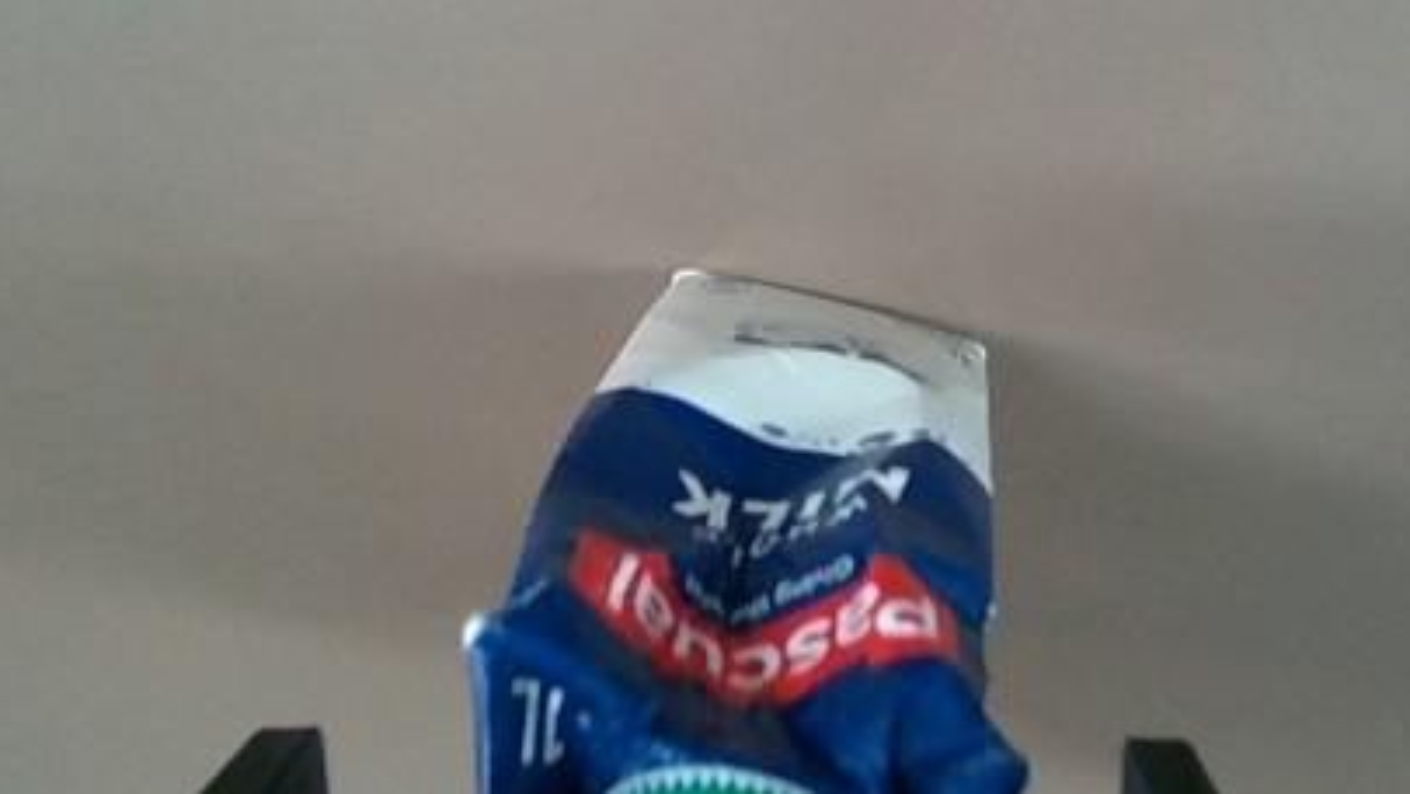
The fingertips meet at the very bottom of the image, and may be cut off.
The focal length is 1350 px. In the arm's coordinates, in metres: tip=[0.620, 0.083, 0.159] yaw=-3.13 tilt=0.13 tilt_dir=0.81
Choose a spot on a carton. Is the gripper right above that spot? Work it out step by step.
Carton: at (750, 663)
Where the gripper would land: (738, 771)
Error right in the picture ≈ 0.001 m
Error up in the picture ≈ 0.011 m
Picture right, in the arm's axes = (cos(yaw), sin(yaw)) = (cos(-3.13), sin(-3.13)) = (-1.000, -0.012)
Picture up, in the arm's axes = (-sin(yaw), cos(yaw)) = (0.012, -1.000)
Move = error right × picture right + error up × picture up = 0.001 × (-1.000, -0.012) + 0.011 × (0.012, -1.000) = (-0.001, -0.011) m
New position = tip + move = (0.620, 0.083) + (-0.001, -0.011) = (0.619, 0.072) m
Distance to move = √((-0.001)² + (-0.011)²) = 0.011 m
Lined up (within 0.02 m)? 0.011 < 0.02, so yes
